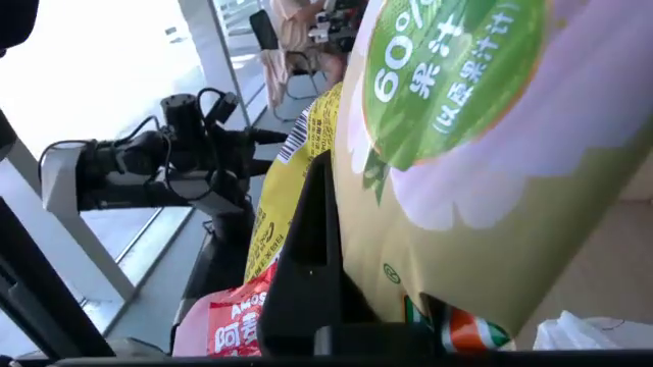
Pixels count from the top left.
| depth excess of the spot at pixel (194, 180) over the spot at pixel (571, 281) (inches) | 5.4 |
| farther object (the spot at pixel (224, 200) | the spot at pixel (329, 225)) | spot at pixel (224, 200) |
| farther of the spot at pixel (422, 327) and the spot at pixel (221, 230) | spot at pixel (221, 230) |
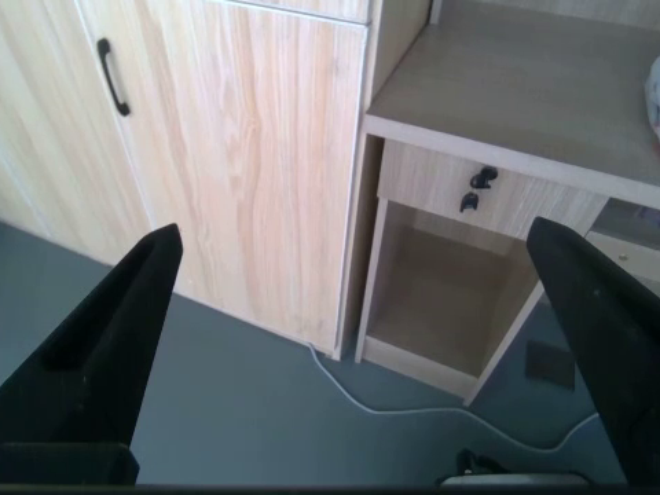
| depth excess of the open cubby located at (448, 297) over the spot at pixel (631, 248) (inches) | 19.1 |
| farther object (the spot at pixel (40, 260) | the spot at pixel (376, 150)) | spot at pixel (40, 260) |
| farther of the spot at pixel (340, 256) and the spot at pixel (260, 85) | spot at pixel (340, 256) |
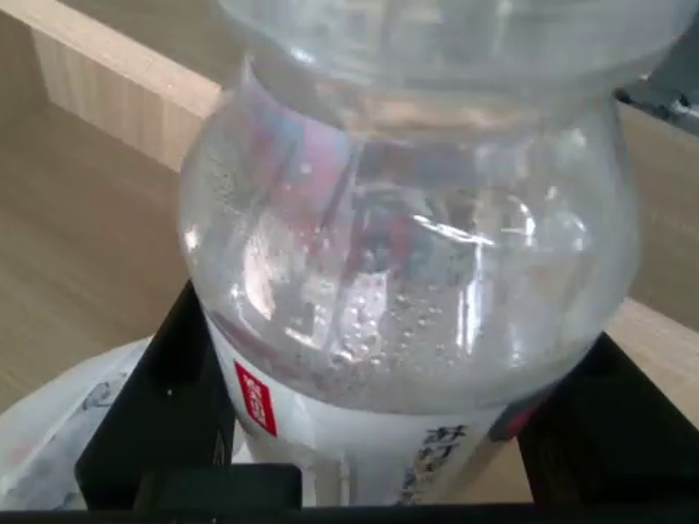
| depth excess of the spot at pixel (98, 291) over the bag located at (28, 446) (inches) | 5.4 |
| farther object (the spot at pixel (89, 162) | the spot at pixel (31, 449)) | spot at pixel (89, 162) |
| farther of the spot at pixel (3, 498) and the spot at pixel (31, 54) | spot at pixel (31, 54) |
